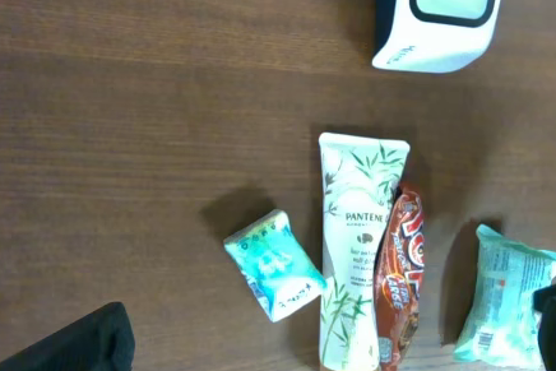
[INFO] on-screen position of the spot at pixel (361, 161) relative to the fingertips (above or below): Above
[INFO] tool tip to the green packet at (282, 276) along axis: 17.5 cm
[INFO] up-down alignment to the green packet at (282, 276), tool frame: Down: 13.1 cm
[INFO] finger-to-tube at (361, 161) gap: 25.0 cm
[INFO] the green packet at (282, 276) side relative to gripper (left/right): Left
